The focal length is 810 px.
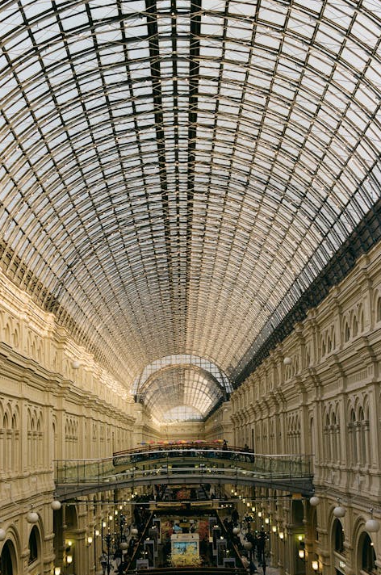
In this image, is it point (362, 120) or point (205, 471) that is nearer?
point (362, 120)

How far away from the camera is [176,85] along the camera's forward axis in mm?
46108

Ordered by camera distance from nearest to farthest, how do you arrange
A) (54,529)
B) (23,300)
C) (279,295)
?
(23,300)
(54,529)
(279,295)

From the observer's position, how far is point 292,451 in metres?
62.5

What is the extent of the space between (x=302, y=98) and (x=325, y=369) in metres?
15.1

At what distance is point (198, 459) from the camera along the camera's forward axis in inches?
2500

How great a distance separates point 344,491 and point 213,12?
24.1 meters

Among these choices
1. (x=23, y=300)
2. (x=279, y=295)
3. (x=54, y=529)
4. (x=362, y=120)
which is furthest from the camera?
(x=279, y=295)

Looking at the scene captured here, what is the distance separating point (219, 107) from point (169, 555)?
28941 mm

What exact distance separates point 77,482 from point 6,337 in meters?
16.8

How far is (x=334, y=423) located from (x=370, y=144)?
657 inches

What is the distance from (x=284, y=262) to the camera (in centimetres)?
6602

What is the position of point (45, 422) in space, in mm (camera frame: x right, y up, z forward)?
(-9387, -8759, 52467)

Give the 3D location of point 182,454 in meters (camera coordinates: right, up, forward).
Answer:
(-0.67, -13.16, 63.99)

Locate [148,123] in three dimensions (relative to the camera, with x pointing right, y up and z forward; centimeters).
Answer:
(-263, 1039, 5120)

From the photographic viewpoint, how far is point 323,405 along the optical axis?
162ft

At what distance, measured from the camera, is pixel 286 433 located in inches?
2567

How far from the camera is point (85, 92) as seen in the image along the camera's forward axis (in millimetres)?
43592

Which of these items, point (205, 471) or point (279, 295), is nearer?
point (205, 471)

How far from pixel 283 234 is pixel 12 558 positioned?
3217 cm

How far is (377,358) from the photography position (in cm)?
3476

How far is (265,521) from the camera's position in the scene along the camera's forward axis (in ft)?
228

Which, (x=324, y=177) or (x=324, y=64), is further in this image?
(x=324, y=177)
